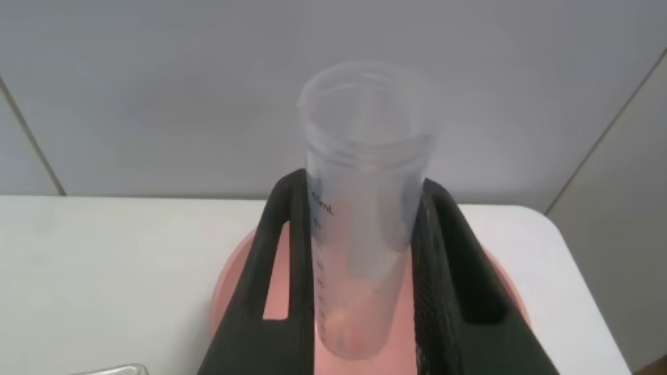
camera-to-white table at pixel (52, 275) distance ... 26.6cm.
farther from lens, pixel (634, 214) or pixel (518, 130) ... Pixel (634, 214).
deeper of pixel (202, 107) and pixel (536, 169) ... Pixel (536, 169).
estimated 3D distance, pixel (71, 288) to the white table at pixel (52, 275) ... 1.7cm.
lens-to-pixel (637, 38) distance ... 25.8cm.
measured depth of pixel (71, 288) ... 26.2cm.
real distance pixel (202, 107) to pixel (637, 38) ... 26.6cm.
